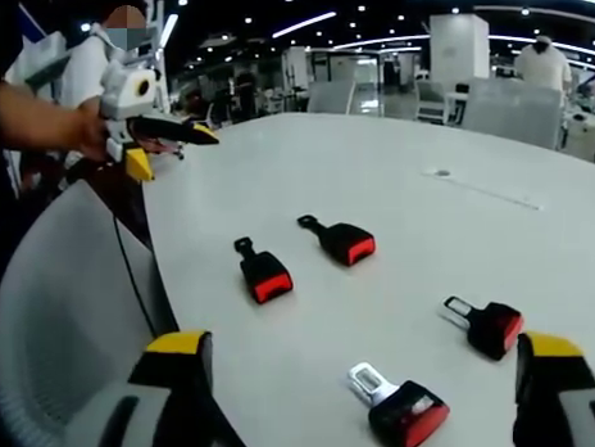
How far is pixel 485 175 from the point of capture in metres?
0.54

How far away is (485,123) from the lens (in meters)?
0.90

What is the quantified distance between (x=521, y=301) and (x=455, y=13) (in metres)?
5.74

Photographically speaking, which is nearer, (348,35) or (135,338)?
(135,338)

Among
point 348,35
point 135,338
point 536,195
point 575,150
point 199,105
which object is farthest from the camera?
point 348,35

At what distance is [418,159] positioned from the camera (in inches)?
26.83

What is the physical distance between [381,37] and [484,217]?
22.695ft

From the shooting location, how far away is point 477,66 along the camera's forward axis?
354.6 centimetres

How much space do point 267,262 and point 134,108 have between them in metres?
0.28

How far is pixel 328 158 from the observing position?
2.546 feet

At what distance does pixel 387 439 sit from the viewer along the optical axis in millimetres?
150

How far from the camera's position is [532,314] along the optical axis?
20.4cm

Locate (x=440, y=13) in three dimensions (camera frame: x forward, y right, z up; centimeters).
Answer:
(356.6, 255.1, 418.3)

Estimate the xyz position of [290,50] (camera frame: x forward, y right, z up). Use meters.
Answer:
(5.562, -0.358, 4.095)

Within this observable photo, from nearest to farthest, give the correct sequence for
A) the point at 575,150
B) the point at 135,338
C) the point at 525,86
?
the point at 135,338, the point at 525,86, the point at 575,150

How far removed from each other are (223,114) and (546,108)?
19.651ft

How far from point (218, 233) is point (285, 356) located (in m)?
0.29

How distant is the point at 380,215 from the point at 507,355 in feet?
1.02

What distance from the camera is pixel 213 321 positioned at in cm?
29.6

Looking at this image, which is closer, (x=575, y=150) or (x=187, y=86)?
(x=575, y=150)

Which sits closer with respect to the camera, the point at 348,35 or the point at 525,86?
the point at 525,86

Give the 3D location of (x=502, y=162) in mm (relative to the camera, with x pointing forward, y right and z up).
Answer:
(604, 582, 179)

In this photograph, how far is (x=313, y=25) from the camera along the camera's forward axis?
5405 mm
